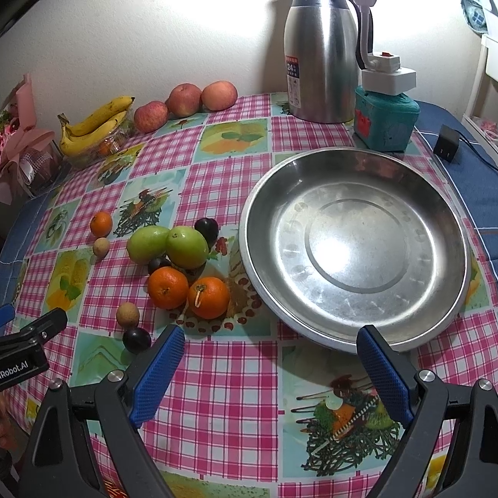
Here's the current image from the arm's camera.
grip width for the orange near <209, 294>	0.035 meters
